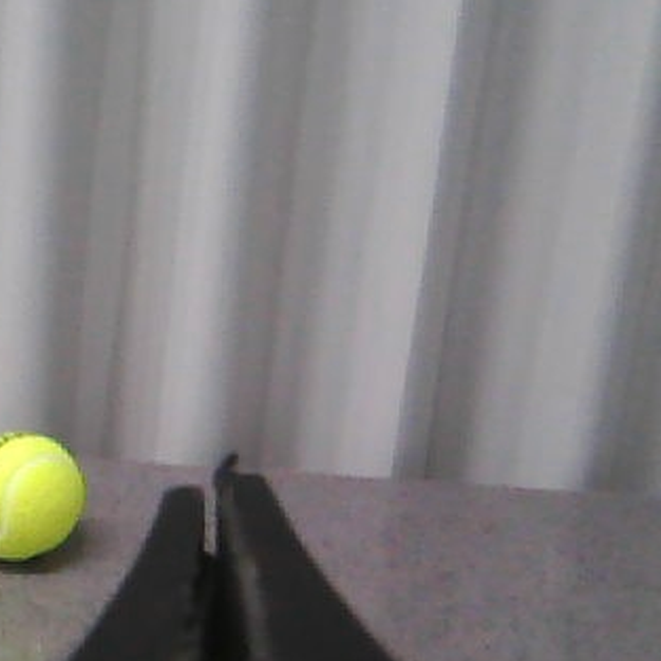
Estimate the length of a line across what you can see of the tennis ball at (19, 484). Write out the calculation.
True size ~ 6.5 cm
Opposite edges: (19, 433), (19, 560)
Size in the image = 560 - 433 = 127 px
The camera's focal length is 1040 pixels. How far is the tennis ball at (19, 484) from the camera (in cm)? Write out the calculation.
Depth = focal length * true size / size in the image = 1040 * 6.5 / 127 = 53.2 cm
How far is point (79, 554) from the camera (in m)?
0.57
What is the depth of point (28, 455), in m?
0.54
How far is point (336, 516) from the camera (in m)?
0.65
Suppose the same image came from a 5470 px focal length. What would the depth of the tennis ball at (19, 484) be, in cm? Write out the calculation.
Depth = focal length * true size / size in the image = 5470 * 6.5 / 127 = 280.0 cm
